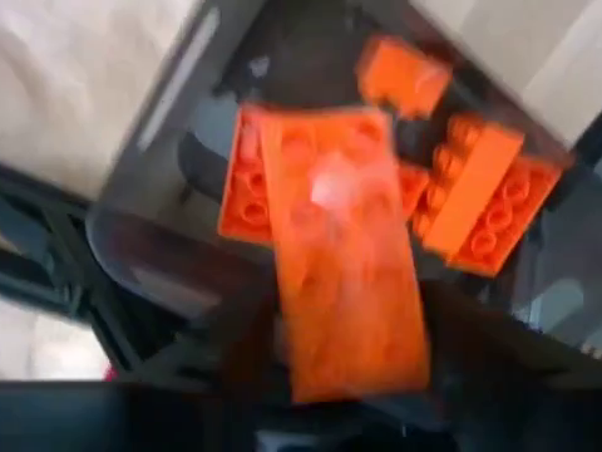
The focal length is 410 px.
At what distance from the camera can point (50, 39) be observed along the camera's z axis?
188 mm

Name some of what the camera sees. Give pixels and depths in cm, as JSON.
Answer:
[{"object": "orange brick", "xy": [348, 256], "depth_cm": 9.4}, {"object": "orange bin", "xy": [152, 239], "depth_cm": 15.7}]

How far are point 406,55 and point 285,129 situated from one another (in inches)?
2.89

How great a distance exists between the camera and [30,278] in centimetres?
23.2

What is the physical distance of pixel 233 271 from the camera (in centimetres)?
17.1

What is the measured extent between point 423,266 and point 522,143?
3.19 inches

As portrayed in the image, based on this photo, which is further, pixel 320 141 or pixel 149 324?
pixel 149 324

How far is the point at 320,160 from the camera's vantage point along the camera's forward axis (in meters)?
0.098

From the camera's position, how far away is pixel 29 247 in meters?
0.196

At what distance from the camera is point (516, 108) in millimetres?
156

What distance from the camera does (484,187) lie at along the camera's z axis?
18.1 centimetres

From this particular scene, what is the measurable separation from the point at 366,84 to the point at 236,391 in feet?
0.410

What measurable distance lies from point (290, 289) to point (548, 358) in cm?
5.2

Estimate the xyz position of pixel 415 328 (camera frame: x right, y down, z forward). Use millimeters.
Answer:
(26, 23, 90)

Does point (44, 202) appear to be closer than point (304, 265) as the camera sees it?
No

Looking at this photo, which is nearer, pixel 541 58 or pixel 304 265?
pixel 304 265

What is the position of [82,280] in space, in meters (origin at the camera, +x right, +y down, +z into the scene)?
(-0.097, 0.024, 0.180)

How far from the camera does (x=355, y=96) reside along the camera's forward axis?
0.201 metres
